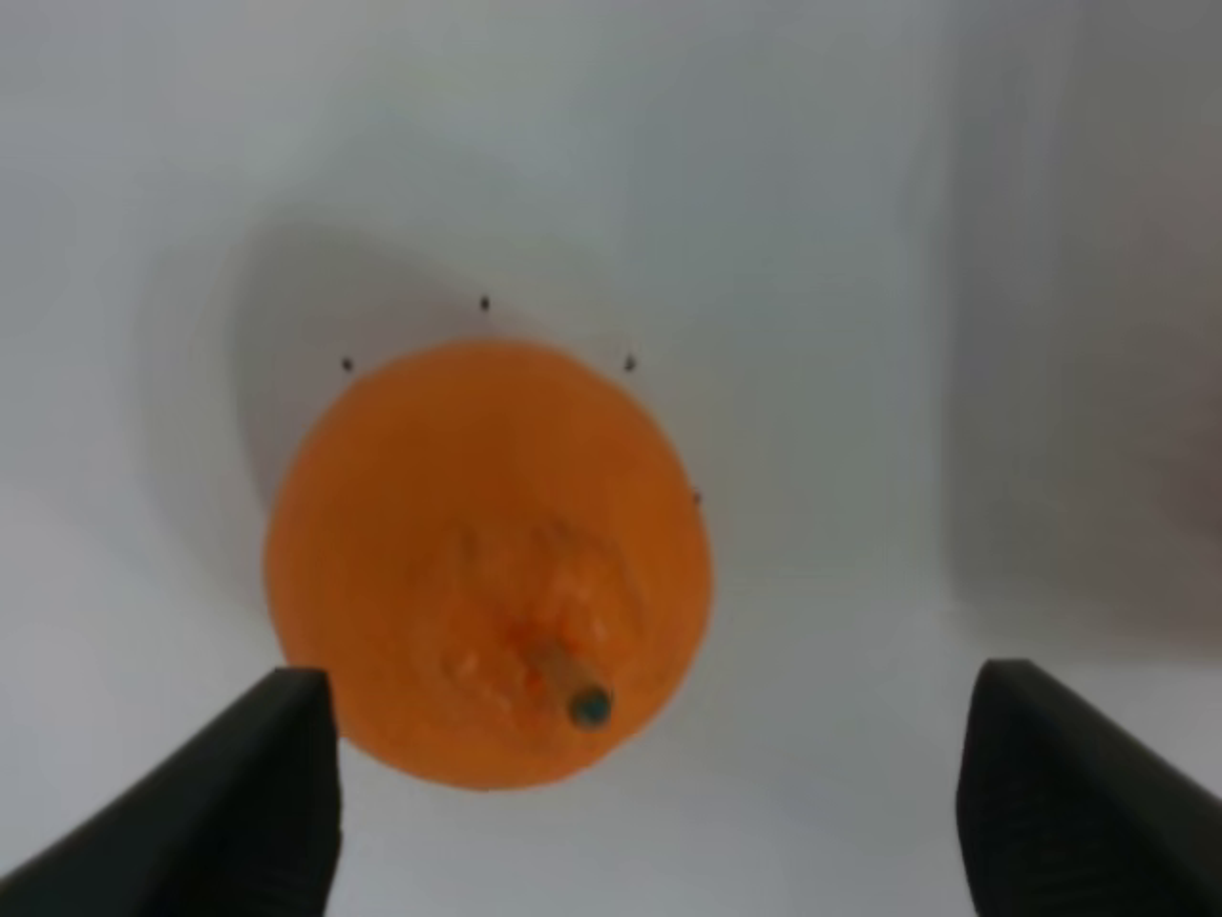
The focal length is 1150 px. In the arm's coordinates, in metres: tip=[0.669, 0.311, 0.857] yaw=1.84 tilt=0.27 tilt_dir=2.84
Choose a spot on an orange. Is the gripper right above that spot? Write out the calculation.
Orange: at (489, 564)
Where the gripper would land: (590, 601)
Offset right in the picture ≈ -0.015 m
Offset up in the picture ≈ 0.006 m
Picture right, in the arm's axes = (cos(yaw), sin(yaw)) = (cos(1.84), sin(1.84)) = (-0.266, 0.964)
Picture up, in the arm's axes = (-sin(yaw), cos(yaw)) = (-0.964, -0.266)
Move = offset right * picture right + offset up * picture up = -0.015 * (-0.266, 0.964) + 0.006 * (-0.964, -0.266) = (-0.002, -0.016) m
Goal = tip + move = (0.669, 0.311) + (-0.002, -0.016) = (0.667, 0.295) m
Distance to move = sqrt((-0.002)^2 + (-0.016)^2) = 0.016 m
Lined up (within 0.02 m)? 0.016 < 0.02, so yes
